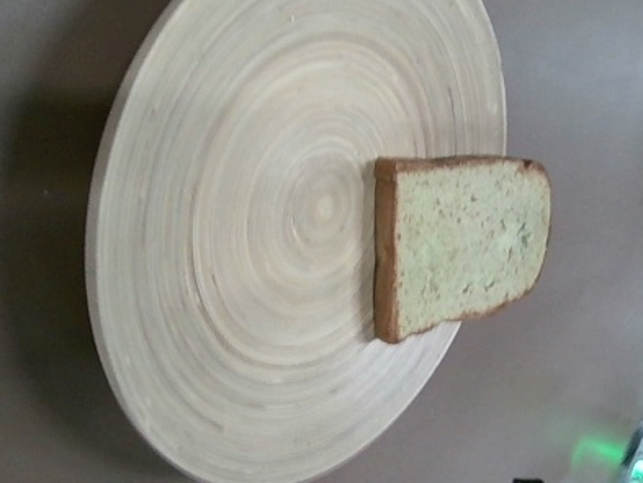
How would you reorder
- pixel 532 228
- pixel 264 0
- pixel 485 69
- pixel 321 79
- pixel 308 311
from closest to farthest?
pixel 264 0 → pixel 321 79 → pixel 308 311 → pixel 485 69 → pixel 532 228

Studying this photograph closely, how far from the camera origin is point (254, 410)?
0.332m

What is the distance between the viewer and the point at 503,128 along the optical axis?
421 mm

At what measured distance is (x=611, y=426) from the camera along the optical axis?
1006mm

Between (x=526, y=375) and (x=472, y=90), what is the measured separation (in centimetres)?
37.7

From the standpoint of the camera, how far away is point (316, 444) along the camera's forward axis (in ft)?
1.195

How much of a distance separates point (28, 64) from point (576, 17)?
1.550 feet

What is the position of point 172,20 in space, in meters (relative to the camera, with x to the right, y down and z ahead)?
(-0.051, -0.077, 0.226)

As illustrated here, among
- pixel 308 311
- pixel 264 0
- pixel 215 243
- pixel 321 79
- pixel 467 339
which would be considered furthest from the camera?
pixel 467 339

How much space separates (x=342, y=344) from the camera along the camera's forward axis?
0.390 metres

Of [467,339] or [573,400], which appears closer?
[467,339]

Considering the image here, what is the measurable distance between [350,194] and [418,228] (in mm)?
48

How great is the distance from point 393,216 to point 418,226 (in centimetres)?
2.0

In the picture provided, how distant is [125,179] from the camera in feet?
0.761

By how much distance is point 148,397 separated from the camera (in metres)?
0.264

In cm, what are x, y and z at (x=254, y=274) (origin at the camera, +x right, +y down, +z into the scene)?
(-3.4, 1.7, 33.0)

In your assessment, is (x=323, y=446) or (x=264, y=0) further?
(x=323, y=446)

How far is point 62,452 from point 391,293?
197 mm

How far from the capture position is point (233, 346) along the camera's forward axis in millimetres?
323

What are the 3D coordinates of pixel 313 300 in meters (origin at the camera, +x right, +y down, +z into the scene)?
(-0.004, 0.034, 0.369)

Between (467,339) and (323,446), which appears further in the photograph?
(467,339)

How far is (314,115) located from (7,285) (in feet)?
0.543

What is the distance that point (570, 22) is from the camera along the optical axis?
542 millimetres
